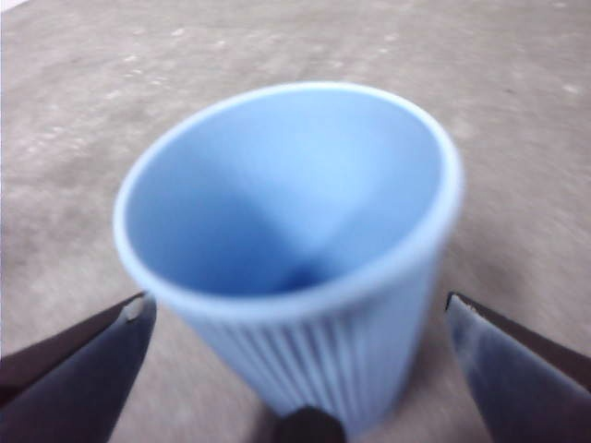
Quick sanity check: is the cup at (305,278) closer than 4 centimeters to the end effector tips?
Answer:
yes
